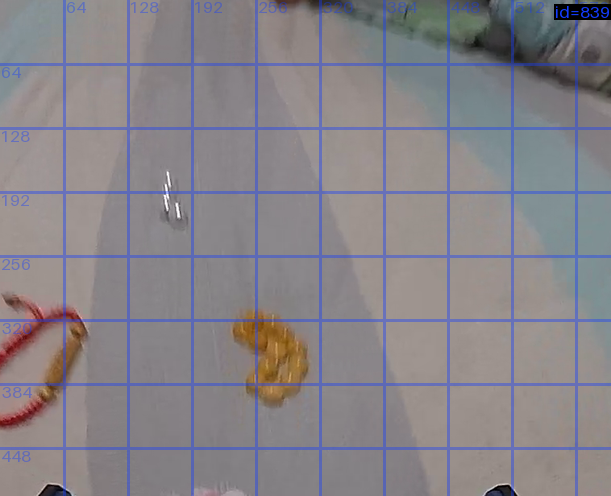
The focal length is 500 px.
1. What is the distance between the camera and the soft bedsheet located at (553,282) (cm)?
30.2 centimetres
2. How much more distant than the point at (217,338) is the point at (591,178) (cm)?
17.9 centimetres
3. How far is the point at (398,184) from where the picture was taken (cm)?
36.6 centimetres
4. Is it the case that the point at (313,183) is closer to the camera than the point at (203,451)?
no
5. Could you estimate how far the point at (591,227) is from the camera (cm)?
35.9 centimetres
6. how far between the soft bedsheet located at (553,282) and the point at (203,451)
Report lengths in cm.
24.4 centimetres
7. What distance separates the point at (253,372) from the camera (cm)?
23.1 centimetres
